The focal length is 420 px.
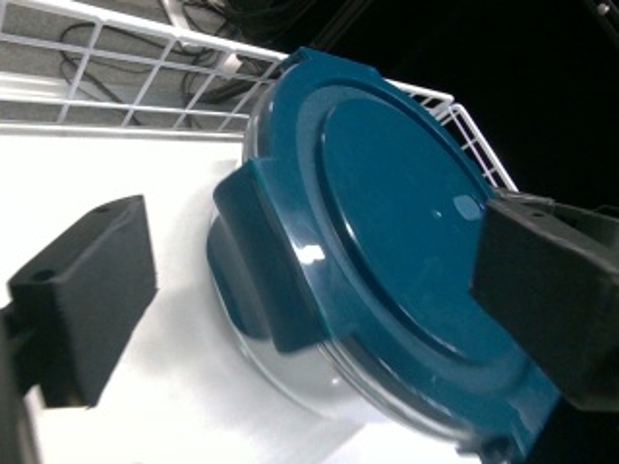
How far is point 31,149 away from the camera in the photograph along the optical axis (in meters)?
0.324

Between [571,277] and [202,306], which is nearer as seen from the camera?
[571,277]

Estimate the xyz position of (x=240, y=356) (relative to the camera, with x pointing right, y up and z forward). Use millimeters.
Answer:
(-62, -112, 372)

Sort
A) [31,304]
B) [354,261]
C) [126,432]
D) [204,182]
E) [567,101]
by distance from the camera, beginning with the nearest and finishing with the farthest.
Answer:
[31,304] → [354,261] → [126,432] → [204,182] → [567,101]

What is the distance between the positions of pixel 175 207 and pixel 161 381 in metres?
0.158

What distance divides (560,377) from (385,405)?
0.130 metres

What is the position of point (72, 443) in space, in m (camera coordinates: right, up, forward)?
(-0.154, -0.138, 0.262)

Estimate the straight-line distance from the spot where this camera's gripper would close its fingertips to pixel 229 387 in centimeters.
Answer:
28.8

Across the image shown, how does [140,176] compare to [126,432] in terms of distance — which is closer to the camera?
[126,432]

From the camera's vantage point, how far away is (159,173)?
0.396 m

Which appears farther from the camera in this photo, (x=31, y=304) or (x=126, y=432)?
(x=126, y=432)

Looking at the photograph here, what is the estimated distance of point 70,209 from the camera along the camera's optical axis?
12.71 inches

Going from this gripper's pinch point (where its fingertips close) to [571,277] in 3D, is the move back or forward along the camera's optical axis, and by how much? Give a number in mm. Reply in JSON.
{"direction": "back", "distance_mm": 28}

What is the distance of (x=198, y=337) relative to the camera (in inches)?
13.96

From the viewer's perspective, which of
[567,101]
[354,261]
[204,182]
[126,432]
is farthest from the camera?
[567,101]

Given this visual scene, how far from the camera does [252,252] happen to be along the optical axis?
210 mm

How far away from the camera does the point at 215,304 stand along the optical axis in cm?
38.1

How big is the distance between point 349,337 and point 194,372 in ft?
0.648

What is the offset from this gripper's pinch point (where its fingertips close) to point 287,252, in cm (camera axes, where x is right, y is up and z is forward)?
(-0.9, -1.4, 9.0)

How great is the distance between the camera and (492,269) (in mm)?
103

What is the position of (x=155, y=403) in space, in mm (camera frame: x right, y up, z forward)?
(-116, -128, 308)

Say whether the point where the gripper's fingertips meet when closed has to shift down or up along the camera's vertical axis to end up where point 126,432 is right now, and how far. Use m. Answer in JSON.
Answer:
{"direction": "down", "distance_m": 0.145}

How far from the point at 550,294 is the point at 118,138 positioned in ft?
1.265

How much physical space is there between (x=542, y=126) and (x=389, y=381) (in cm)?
52.9

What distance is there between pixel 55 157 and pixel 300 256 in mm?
259

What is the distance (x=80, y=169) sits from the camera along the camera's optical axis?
0.345 meters

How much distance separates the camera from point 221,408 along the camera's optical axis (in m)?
0.339
